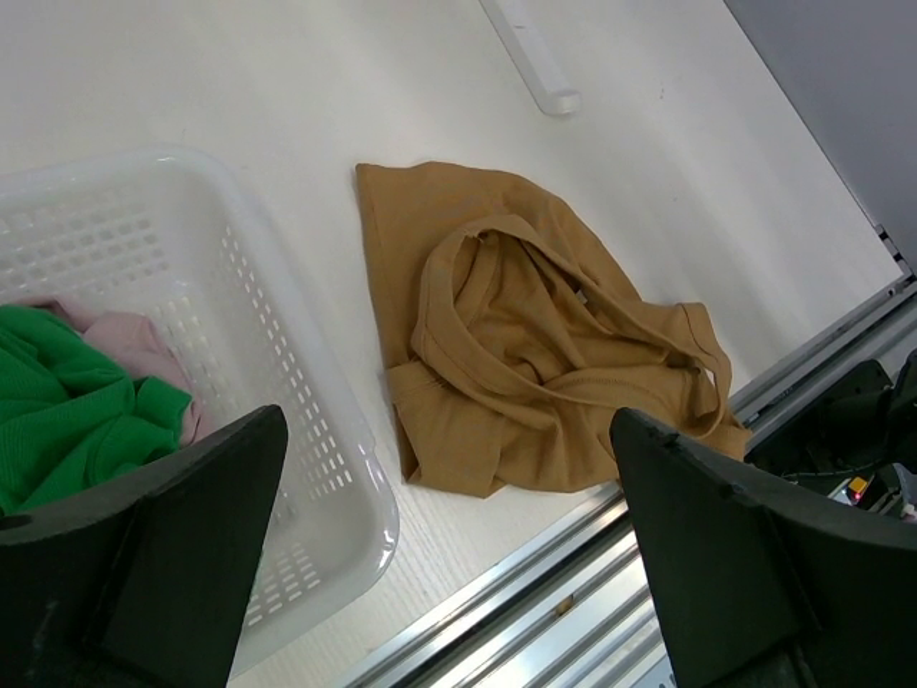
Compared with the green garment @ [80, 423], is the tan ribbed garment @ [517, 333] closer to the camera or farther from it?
farther
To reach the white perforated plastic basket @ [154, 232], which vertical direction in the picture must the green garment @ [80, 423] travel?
up
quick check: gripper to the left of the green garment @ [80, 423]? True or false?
false
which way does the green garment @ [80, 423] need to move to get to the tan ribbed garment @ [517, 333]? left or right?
right
